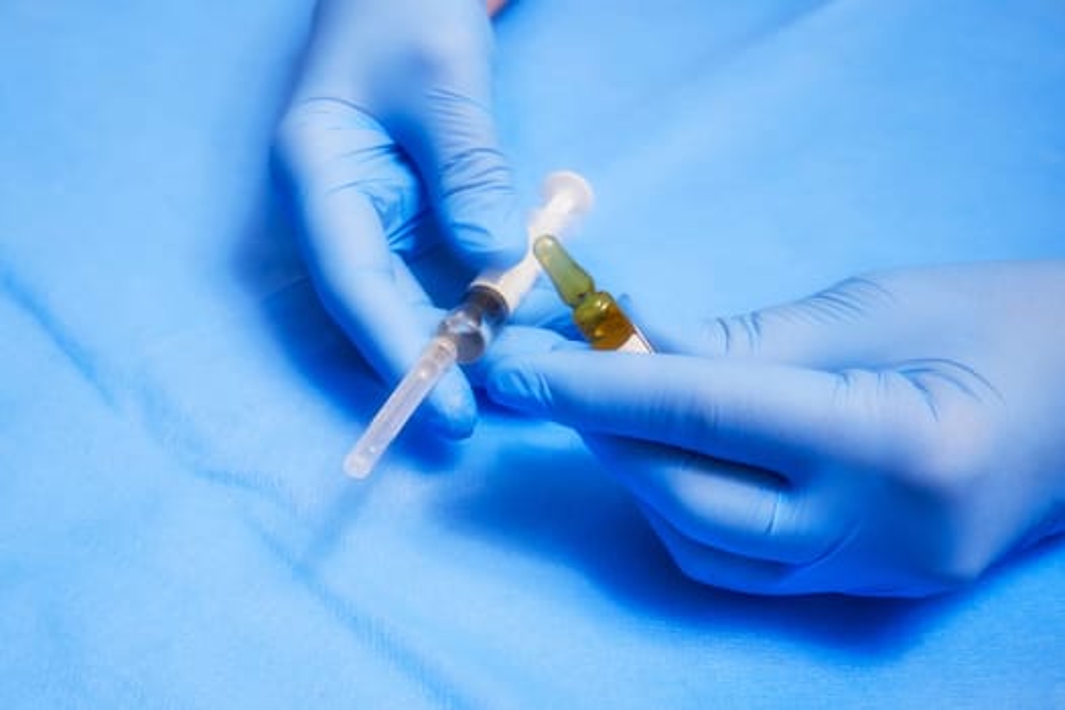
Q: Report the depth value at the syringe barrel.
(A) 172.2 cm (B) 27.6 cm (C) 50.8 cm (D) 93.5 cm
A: B
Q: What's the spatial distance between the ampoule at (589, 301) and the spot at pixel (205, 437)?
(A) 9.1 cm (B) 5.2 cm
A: A
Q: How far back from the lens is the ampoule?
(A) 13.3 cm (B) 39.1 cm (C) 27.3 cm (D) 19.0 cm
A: C
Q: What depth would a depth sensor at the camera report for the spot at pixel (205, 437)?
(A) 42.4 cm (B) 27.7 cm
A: B
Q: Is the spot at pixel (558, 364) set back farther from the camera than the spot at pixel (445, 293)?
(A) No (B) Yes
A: A
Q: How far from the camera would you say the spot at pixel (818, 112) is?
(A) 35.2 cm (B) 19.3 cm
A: A
